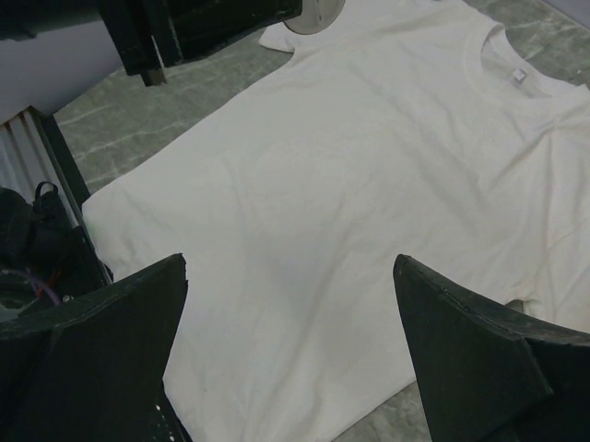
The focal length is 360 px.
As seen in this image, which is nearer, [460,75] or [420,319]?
[420,319]

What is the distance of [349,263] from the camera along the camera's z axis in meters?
0.44

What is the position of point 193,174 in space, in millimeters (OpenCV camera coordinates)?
(-158, -65, 526)

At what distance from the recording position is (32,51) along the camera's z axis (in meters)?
0.57

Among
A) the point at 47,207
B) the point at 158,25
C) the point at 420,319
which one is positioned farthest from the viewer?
the point at 47,207

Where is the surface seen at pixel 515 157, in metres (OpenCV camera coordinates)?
(0.264, -0.076, 0.445)

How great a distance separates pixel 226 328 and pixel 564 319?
0.37 meters

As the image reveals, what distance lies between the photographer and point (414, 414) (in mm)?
376

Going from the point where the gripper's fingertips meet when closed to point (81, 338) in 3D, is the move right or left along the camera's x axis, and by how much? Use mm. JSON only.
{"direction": "left", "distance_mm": 43}

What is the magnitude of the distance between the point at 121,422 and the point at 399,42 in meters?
0.58

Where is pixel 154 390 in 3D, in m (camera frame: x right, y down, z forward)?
(-0.048, 0.056, 0.117)

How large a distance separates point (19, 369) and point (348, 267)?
15.42 inches

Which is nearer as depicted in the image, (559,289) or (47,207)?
(559,289)

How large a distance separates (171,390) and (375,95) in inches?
18.59

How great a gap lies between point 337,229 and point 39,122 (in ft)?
1.87

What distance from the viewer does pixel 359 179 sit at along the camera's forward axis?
0.47 meters

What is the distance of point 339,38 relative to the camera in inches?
22.13

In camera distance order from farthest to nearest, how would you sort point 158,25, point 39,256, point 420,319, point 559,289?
point 39,256 > point 559,289 > point 158,25 > point 420,319

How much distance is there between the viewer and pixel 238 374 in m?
0.41

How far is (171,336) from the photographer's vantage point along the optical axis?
132 millimetres

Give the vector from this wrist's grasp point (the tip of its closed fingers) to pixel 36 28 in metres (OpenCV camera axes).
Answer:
(-0.110, -0.101, 0.006)

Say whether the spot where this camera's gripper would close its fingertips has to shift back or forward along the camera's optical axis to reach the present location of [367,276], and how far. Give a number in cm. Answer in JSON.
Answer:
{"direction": "forward", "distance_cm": 28.2}

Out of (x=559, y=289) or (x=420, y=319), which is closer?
(x=420, y=319)

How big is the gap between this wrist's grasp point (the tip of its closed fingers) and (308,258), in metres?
0.30

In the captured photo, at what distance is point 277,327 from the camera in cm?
42.6

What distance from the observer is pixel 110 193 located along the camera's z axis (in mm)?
542

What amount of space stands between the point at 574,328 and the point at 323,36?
0.51 m
